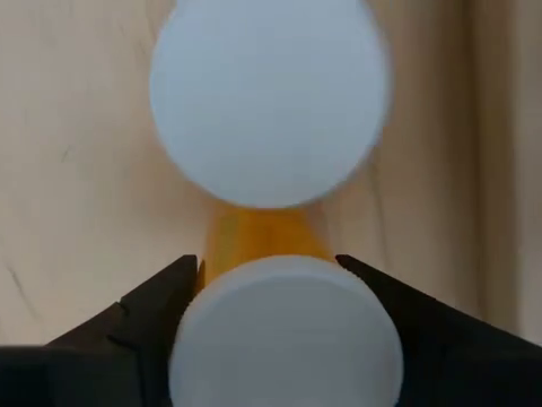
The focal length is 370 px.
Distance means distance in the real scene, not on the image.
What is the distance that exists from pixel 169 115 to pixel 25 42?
0.288 feet

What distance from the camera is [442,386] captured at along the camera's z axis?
0.209 ft

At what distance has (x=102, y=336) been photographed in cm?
5.8

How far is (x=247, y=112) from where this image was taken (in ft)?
0.218

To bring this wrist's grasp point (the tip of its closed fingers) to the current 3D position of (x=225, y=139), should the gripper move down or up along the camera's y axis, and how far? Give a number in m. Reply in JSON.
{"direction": "up", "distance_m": 0.031}

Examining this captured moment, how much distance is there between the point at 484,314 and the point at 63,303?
0.541 ft

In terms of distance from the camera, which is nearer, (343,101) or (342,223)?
(343,101)

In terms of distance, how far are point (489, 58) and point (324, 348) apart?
90 millimetres

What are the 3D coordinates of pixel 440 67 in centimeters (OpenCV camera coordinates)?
(6.1, -4.9, 13.8)

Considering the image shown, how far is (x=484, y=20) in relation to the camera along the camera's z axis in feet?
0.335

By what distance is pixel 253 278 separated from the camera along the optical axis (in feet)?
0.215

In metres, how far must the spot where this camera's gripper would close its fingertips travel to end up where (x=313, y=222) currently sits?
0.041

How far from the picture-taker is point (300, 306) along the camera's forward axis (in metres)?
0.067

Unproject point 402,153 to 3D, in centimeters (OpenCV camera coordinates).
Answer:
(5.0, -1.9, 14.5)

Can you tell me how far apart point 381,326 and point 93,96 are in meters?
0.114

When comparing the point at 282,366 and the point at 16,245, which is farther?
the point at 16,245

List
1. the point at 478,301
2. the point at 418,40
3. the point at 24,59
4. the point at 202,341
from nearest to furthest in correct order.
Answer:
the point at 202,341 < the point at 24,59 < the point at 418,40 < the point at 478,301

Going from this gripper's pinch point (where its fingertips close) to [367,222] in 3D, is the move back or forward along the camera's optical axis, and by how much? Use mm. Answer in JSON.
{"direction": "forward", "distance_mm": 40}

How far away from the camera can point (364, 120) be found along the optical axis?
7.0 centimetres

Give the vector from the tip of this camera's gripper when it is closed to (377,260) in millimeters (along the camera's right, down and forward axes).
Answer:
(44, 4, 45)

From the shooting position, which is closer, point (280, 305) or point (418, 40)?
point (280, 305)

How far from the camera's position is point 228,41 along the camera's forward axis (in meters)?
0.063

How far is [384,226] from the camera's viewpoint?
0.151m

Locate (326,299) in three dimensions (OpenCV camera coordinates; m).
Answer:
(0.010, 0.017, 0.067)

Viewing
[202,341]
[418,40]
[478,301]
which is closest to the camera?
[202,341]

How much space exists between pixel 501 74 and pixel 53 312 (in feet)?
0.557
